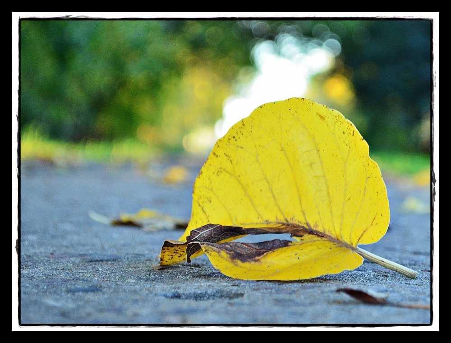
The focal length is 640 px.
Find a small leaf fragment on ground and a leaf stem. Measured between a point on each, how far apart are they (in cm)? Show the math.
Small leaf fragment on ground: at (143, 220), depth ~ 38.1 cm
Leaf stem: at (388, 263), depth ~ 23.9 cm
Offset in the image plane ~ 11.0 cm
Depth offset = 38.1 - 23.9 = 14.2 cm
Straight-line distance = sqrt(offset in the image plane**2 + depth offset**2) = sqrt(11.0**2 + 14.2**2) = 18.0 cm
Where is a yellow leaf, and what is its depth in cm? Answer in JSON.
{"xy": [291, 193], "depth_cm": 24.7}
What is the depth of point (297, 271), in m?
0.233
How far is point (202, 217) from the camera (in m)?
0.256
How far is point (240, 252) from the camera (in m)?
0.240
